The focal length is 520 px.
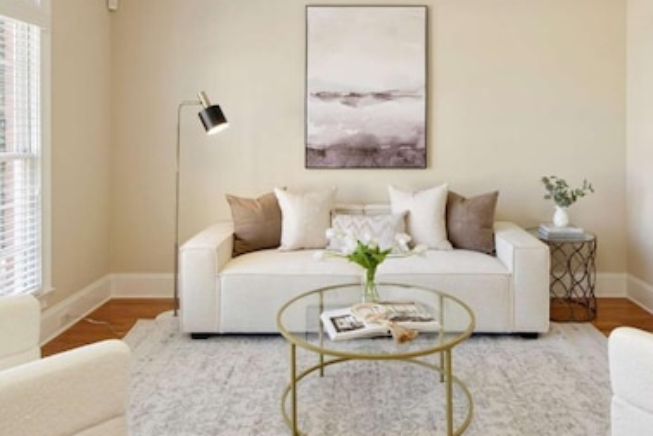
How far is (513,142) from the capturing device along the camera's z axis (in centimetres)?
409

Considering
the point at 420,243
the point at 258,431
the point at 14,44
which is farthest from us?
the point at 420,243

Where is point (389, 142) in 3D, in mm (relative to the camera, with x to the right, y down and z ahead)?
(513, -603, 4135)

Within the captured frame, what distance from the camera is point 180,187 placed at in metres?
4.34

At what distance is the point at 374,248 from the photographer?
2646 mm

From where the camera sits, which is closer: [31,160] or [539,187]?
[31,160]

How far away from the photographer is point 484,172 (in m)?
4.13

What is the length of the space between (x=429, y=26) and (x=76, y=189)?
9.51 ft

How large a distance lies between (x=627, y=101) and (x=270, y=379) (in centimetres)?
342

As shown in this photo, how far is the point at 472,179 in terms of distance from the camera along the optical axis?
13.6 feet

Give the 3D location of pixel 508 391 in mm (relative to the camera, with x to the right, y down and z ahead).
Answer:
(934, 882, 2638)

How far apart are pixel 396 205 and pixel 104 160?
2.31m

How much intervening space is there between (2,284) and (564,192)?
3.72 m

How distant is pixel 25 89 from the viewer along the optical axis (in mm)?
3340

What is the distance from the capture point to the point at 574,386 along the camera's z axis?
8.76ft

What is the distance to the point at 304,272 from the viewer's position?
3.39 m

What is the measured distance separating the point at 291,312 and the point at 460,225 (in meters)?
1.38

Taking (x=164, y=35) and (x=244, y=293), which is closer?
(x=244, y=293)

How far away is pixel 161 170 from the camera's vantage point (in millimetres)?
4340

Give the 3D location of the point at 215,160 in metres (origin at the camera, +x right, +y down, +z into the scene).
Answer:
(-0.88, -0.47, 4.30)

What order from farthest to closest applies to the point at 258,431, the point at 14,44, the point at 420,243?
1. the point at 420,243
2. the point at 14,44
3. the point at 258,431

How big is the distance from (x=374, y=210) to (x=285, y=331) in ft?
6.12

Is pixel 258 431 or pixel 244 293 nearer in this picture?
pixel 258 431
